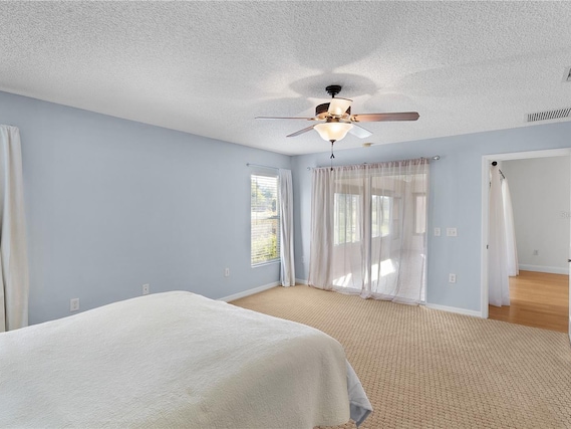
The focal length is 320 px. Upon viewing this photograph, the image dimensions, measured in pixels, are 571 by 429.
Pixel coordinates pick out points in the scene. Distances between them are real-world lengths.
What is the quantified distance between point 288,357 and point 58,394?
3.23ft

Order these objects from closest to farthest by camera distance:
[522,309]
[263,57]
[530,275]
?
[263,57], [522,309], [530,275]

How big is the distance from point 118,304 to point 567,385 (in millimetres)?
3531

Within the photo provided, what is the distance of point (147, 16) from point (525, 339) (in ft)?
14.7

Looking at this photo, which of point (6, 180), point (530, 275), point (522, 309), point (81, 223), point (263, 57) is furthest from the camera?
point (530, 275)

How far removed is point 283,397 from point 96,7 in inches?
82.4

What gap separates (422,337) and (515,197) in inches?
210

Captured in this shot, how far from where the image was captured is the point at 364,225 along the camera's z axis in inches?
199

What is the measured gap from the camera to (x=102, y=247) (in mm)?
3283

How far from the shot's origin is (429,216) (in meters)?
4.56

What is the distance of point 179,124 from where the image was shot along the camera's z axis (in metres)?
3.70

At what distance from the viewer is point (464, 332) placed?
368 centimetres

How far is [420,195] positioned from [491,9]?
3.20m

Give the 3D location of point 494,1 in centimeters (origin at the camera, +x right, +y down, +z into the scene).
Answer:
(100, -102, 156)

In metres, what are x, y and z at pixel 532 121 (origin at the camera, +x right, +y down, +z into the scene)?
(2.77, -1.05, 3.66)

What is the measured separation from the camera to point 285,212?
5605 mm

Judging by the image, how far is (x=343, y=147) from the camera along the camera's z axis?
5.19m

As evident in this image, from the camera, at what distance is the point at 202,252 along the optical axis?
171 inches

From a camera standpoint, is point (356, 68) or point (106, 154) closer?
point (356, 68)

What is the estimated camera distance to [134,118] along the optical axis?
3448mm

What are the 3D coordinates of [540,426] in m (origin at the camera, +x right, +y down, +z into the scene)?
(1.65, 1.37, 2.11)

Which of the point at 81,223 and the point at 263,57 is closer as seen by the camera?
the point at 263,57

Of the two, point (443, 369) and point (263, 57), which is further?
point (443, 369)
